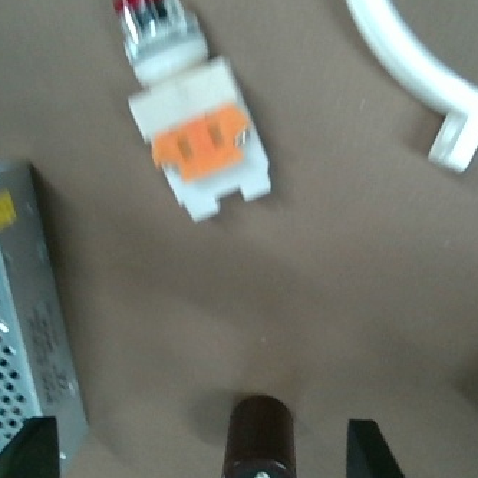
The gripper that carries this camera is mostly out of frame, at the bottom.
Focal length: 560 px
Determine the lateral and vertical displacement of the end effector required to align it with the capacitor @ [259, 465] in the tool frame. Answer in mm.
right: 18 mm, down: 22 mm
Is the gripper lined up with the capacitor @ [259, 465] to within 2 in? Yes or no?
yes
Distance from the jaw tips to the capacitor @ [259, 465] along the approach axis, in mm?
approx. 38 mm
